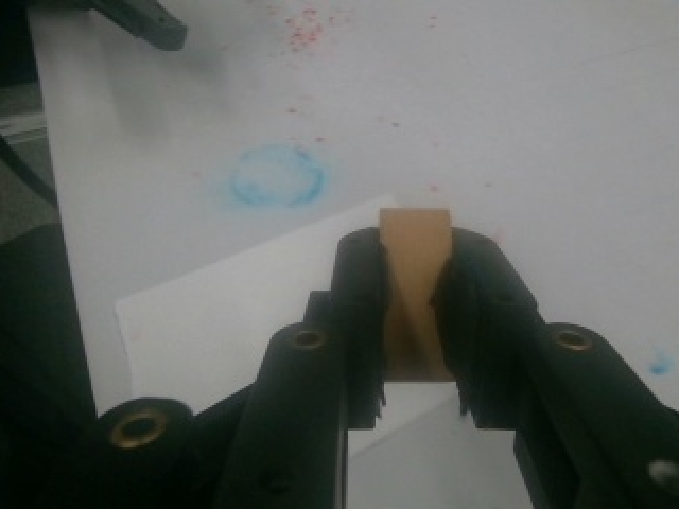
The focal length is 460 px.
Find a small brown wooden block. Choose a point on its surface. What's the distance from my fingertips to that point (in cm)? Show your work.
Where the fingertips would meet: pixel (413, 281), depth ~ 11.2 cm
Small brown wooden block: pixel (416, 227), depth ~ 9.9 cm
Forward = object depth - fingertip depth = 9.9 - 11.2 = -1.3 cm
Right of the fingertips ~ 0.0 cm
Down from the fingertips ~ -1.2 cm
Straight-line distance = sqrt(forward**2 + right**2 + down**2) = sqrt((-1.3)**2 + 0.0**2 + (-1.2)**2) = 1.8 cm
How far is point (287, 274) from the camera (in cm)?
21.8
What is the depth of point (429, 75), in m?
0.308
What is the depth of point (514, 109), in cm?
29.7
